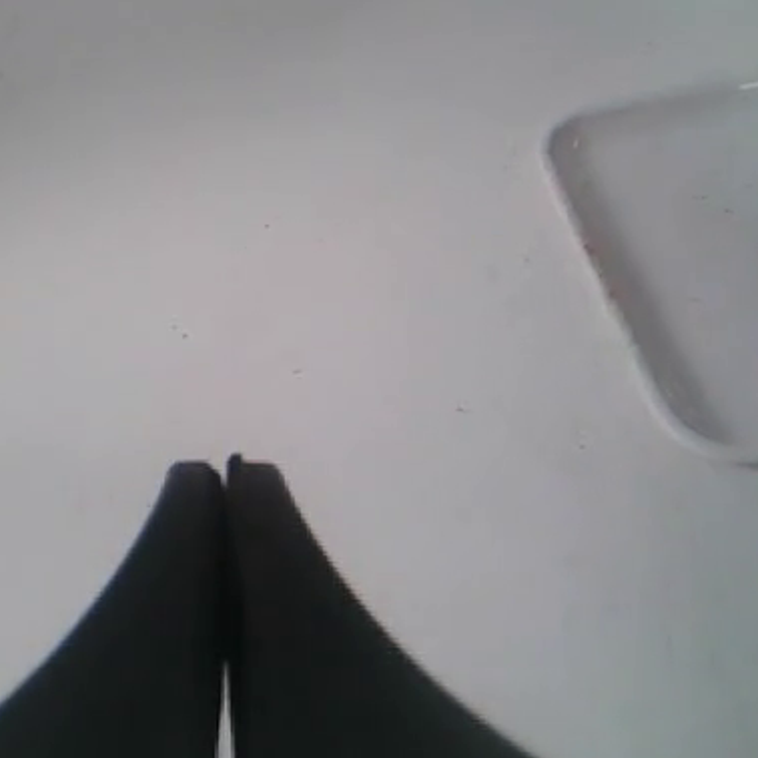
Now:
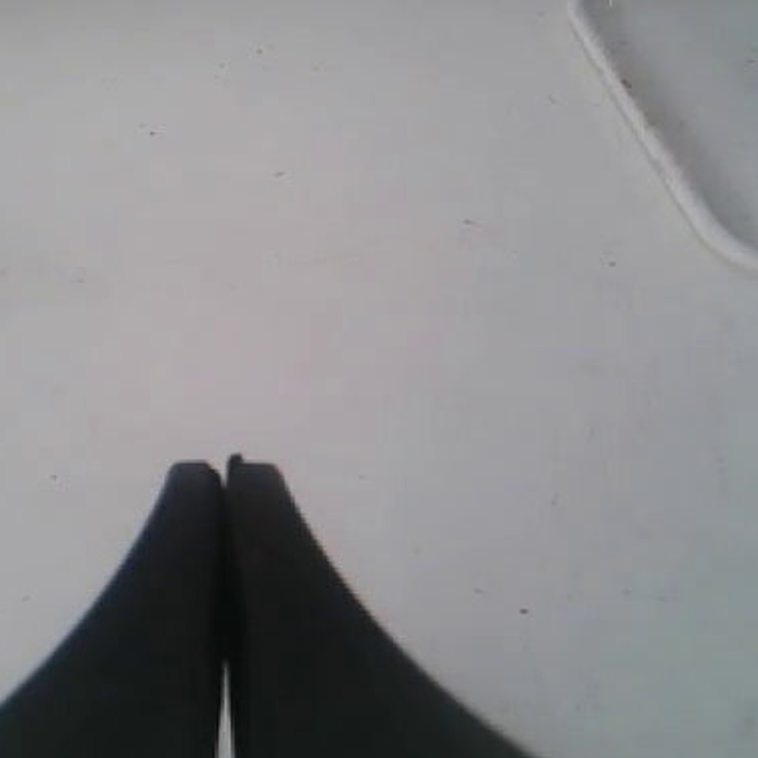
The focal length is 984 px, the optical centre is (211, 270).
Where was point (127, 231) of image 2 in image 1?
[178, 451]
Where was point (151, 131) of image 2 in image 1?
[184, 333]
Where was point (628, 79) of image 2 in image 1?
[593, 233]
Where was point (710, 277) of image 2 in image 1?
[664, 458]
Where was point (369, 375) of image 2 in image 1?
[390, 590]
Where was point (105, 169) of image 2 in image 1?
[150, 382]
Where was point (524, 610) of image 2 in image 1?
out of view
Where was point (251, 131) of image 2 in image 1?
[269, 325]
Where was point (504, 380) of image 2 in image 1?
[498, 584]
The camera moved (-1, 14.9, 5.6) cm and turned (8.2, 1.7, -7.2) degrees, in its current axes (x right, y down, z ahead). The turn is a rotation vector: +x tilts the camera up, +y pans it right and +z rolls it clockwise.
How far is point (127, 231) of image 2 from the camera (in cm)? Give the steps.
Same point in image 1: (178, 451)
Lens distortion: small
Corrected for the turn = (178, 451) rotated by (-8.2, -1.7, 7.2) degrees = (115, 594)
Disparity in y = 594 − 231 = 363 px
Pixels from centre = 594 − 270 = 324 px
Depth = (focal length × move down − pixels from centre × move ahead) / disparity = (984 × 14.9 − 324 × 5.6) / 363 = (14661.6 − 1814.4) / 363 = 12847.2 / 363 = 35.4 cm
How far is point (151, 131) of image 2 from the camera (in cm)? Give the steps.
Same point in image 1: (184, 333)
Lens distortion: small
Corrected for the turn = (184, 333) rotated by (-8.2, -1.7, 7.2) degrees = (137, 471)
Disparity in y = 471 − 131 = 340 px
Pixels from centre = 471 − 270 = 201 px
Depth = (focal length × move down − pixels from centre × move ahead) / disparity = (984 × 14.9 − 201 × 5.6) / 340 = (14661.6 − 1125.6) / 340 = 13536 / 340 = 39.8 cm
